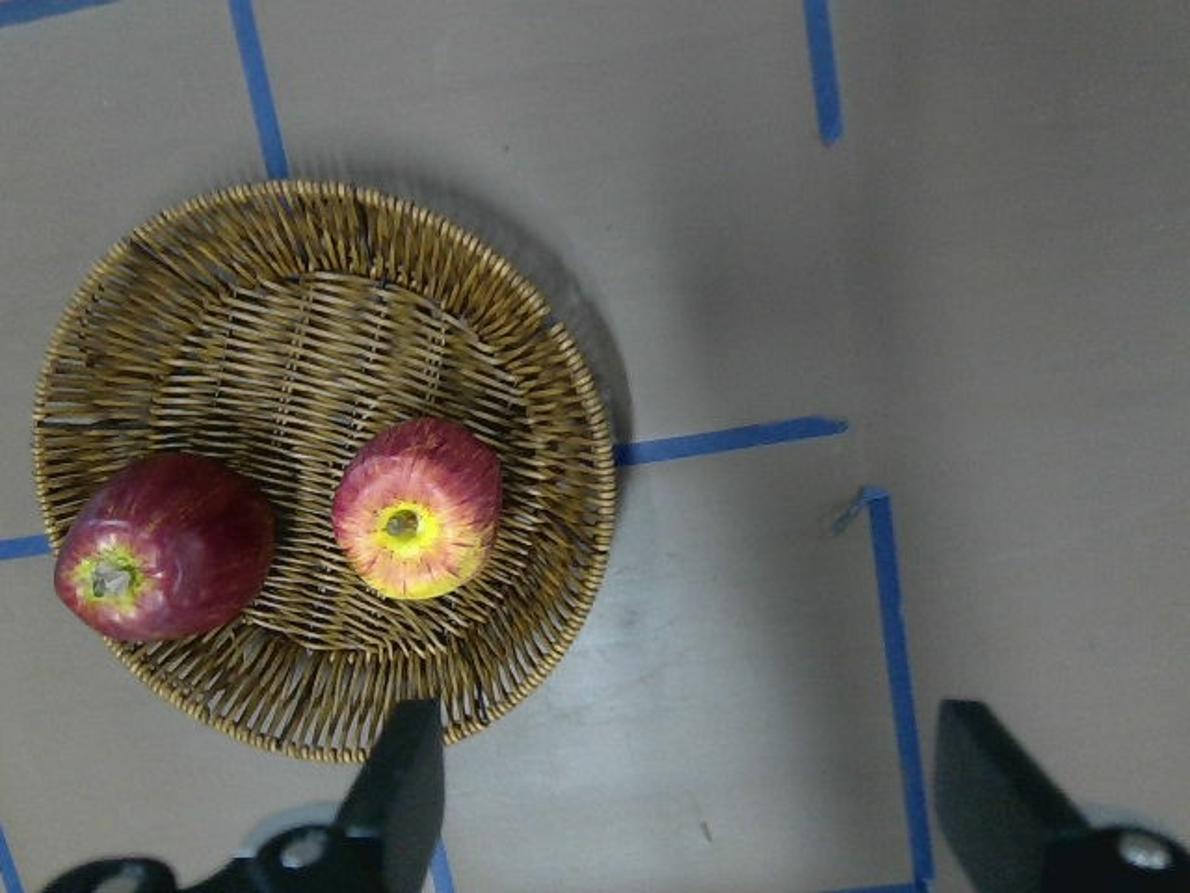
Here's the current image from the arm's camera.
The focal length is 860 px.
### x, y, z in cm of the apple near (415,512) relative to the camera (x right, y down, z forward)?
(-6.9, 2.5, 31.5)

